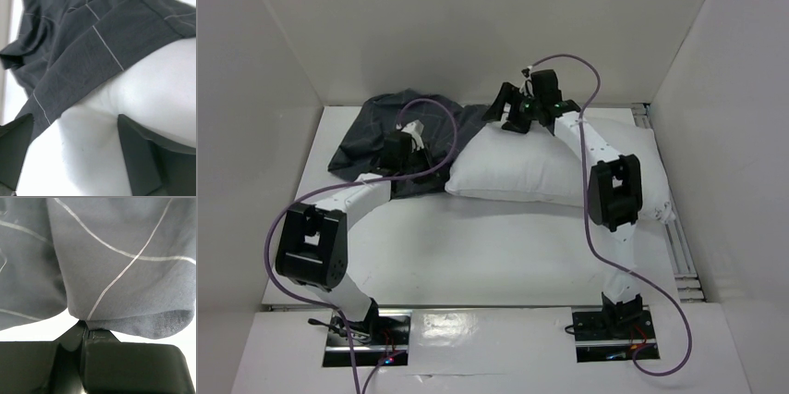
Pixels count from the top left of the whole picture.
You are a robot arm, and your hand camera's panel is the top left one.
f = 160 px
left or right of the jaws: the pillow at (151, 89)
Right

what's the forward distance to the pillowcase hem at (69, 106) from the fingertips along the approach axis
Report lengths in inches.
0.5 inches

